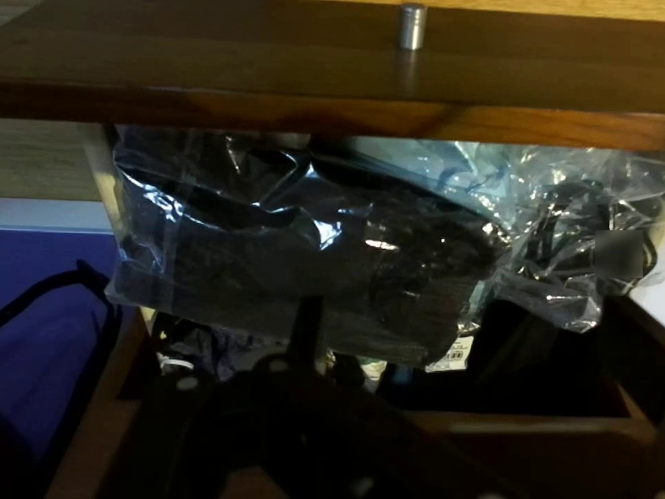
Input: What is the true 3D distance from the point at <526, 20> to the point at <86, 426>? Measure in centimeters. Number only.
Output: 32.4
Input: What is the Euclidean distance between the point at <143, 57> and the point at <332, 364>? Measure in centimeters. Number only.
Output: 20.0
Input: Could you estimate how far the point at <604, 47> is from the camera? Measure in centimeters. Number only.
Output: 23.3
Input: How much extra distance from the camera does the point at <332, 364> have compared with the point at <143, 57>? Measure in centimeters. Number only.
Output: 11.4
Input: Depth reading at the point at <11, 351>? Measure in centimeters. Number only.
Output: 82.7
Input: From where this photo was taken, how far away is the point at <86, 426>? Measure in centimeters. Number only.
Output: 29.1
Input: Using depth, how far is the point at <158, 382> from the point at <11, 351>? Measure in centimeters. Number only.
Output: 86.1
